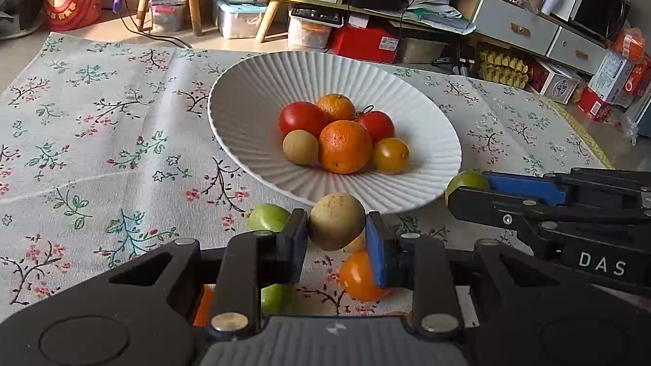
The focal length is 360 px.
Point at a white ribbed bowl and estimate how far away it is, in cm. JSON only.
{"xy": [246, 96], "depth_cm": 29.1}
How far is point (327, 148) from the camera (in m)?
0.26
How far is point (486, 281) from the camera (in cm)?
7.7
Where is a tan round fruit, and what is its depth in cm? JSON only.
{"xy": [337, 220], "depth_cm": 14.2}
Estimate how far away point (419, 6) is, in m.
1.20
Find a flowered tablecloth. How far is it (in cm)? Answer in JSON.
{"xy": [83, 144], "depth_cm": 23.3}
